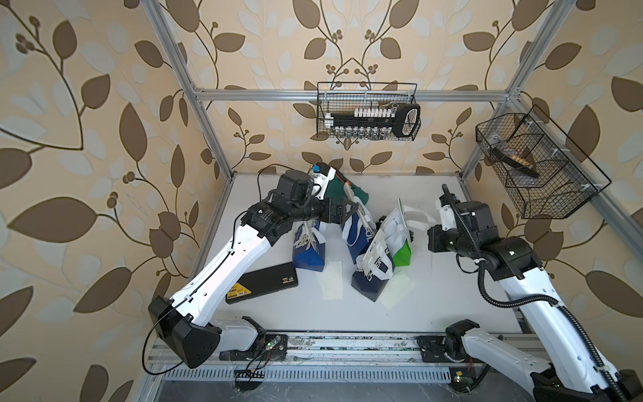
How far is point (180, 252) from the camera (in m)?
0.88
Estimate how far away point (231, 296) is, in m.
0.84
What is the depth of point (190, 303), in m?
0.40
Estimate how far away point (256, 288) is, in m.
0.87
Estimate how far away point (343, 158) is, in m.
1.20
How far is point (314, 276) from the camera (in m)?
0.91
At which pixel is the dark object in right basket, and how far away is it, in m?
(514, 163), 0.756 m
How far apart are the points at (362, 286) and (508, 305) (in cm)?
45.8
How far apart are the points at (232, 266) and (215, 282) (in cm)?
3.6
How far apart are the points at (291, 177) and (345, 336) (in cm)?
56.8
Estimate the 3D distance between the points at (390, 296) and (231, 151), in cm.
93.3
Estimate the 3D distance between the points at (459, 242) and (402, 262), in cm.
38.4
